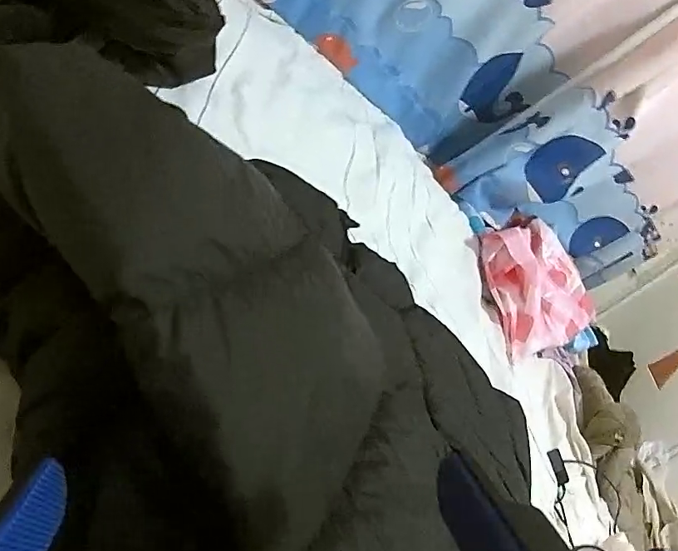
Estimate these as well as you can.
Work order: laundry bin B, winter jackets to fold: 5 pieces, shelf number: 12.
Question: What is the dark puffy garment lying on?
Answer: A white sheet

Question: What's the camera's distance to the point at (x=540, y=291)?
Answer: approximately 119.4 centimetres

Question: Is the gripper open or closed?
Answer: Open

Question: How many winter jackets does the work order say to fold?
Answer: The work order says to fold 5 pieces.

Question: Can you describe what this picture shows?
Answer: A dark puffy garment is spread over a white sheet, with a pink and white bag, some other clothes and a blue whale-patterned curtain beyond it, and two blue gripper fingertips at the bottom edge.

